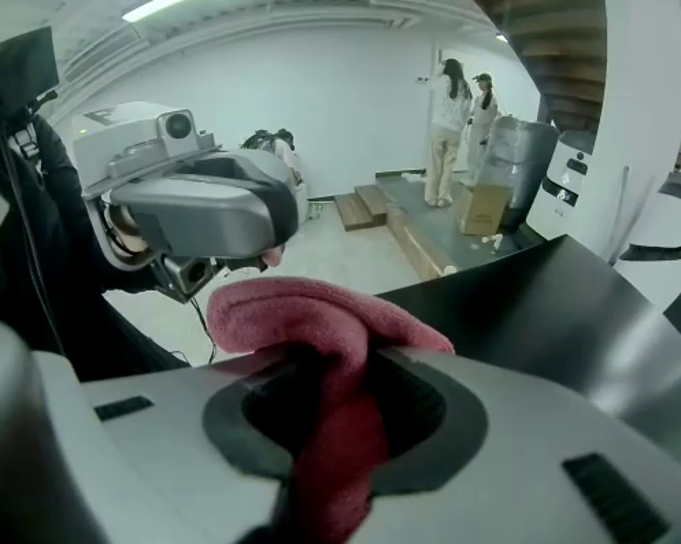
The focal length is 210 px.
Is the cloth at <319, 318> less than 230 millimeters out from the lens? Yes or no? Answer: Yes
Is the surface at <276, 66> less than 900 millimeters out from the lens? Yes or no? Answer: No
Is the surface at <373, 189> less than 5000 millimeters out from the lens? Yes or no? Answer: Yes
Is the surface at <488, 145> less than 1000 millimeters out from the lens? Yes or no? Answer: No
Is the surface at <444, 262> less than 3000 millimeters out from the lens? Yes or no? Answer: Yes
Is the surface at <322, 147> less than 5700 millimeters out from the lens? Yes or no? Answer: Yes
